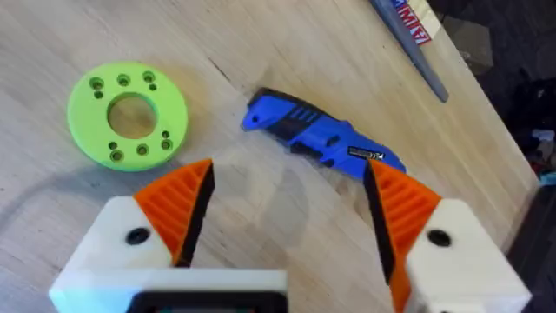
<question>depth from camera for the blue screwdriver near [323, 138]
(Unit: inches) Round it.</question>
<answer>12in.</answer>
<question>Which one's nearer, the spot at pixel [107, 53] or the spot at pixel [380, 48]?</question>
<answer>The spot at pixel [107, 53].</answer>
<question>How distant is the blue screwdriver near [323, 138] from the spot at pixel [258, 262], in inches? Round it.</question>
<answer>6in.</answer>
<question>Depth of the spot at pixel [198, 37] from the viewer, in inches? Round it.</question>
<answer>12in.</answer>
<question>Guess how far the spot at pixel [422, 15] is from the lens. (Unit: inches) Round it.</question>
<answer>17in.</answer>
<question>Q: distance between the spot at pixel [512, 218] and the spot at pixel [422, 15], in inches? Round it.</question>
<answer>15in.</answer>
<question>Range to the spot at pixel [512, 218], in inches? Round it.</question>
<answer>21in.</answer>
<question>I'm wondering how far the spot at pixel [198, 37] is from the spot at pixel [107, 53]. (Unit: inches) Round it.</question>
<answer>3in.</answer>
